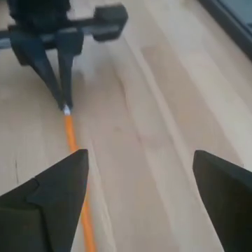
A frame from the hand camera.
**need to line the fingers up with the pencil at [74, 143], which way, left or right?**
Going by the photo, left.

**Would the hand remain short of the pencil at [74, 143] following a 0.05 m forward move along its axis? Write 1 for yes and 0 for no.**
1

